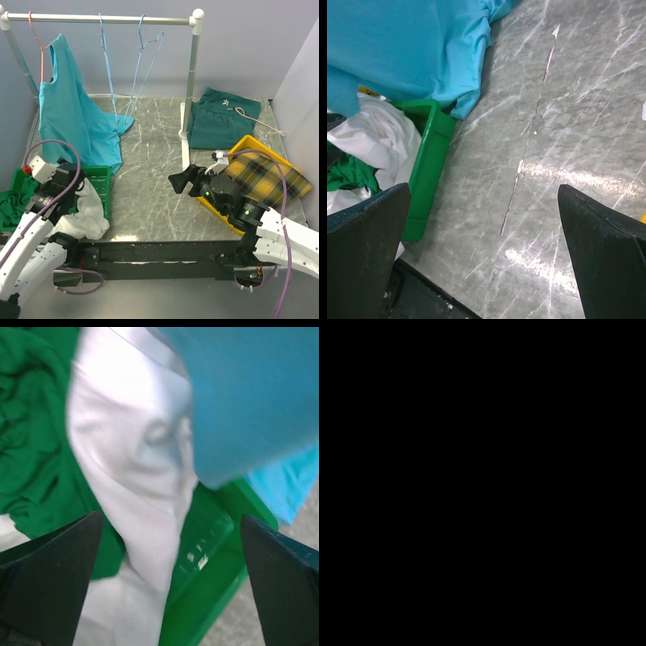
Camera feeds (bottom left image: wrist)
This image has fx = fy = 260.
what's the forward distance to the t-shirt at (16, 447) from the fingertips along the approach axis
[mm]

62 millimetres.

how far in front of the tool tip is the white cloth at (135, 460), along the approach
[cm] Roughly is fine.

2 centimetres.

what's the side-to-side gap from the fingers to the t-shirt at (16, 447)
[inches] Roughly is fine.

Left 5 inches.

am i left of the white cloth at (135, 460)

No.

